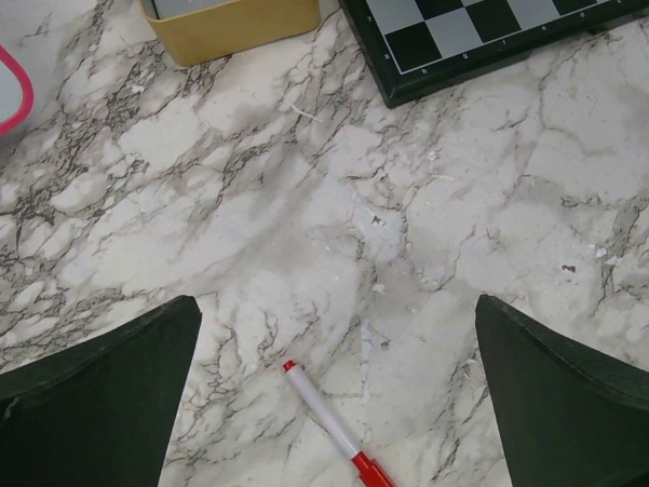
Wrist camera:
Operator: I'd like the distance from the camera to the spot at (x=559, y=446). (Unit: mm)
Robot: 86 mm
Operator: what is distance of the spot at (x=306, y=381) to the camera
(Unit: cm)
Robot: 29.6 cm
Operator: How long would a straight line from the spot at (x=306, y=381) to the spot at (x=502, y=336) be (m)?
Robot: 0.196 m
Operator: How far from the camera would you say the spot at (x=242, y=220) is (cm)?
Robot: 32.4 cm
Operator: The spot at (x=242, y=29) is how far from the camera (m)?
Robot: 0.325 m
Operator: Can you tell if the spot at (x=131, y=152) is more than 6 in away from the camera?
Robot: yep
